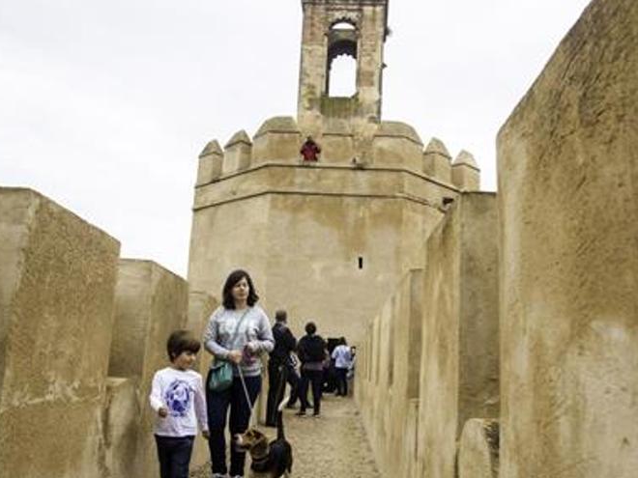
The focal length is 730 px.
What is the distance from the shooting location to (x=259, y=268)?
2108 cm

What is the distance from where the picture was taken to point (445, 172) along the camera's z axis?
2266 cm

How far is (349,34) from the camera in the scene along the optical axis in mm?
24247

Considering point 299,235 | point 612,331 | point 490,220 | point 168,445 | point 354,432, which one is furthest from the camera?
point 299,235

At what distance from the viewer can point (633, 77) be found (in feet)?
4.16

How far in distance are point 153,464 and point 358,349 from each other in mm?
12476

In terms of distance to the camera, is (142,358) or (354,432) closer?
(142,358)

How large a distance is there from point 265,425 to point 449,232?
270 inches

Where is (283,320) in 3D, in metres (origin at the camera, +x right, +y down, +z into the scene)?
(-0.43, 0.99, 8.85)

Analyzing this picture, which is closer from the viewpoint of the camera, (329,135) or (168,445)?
(168,445)

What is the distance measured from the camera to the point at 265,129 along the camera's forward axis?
22036 mm

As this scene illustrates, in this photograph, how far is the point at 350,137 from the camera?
21.9 meters

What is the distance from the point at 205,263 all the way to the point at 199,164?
3551 mm

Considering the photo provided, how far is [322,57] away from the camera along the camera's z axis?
23624 mm

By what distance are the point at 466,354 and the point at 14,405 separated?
169cm

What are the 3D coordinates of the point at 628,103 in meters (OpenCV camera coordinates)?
(0.55, -0.24, 1.28)

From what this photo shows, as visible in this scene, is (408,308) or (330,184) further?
(330,184)

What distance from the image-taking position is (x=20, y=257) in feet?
8.85

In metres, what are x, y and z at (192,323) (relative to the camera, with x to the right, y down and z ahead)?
(-1.02, 0.69, 5.87)

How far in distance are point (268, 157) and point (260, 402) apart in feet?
42.7

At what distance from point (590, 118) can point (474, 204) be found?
1.12m

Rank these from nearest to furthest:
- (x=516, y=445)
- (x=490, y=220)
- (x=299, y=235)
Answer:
(x=516, y=445)
(x=490, y=220)
(x=299, y=235)

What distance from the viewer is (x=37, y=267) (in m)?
2.83
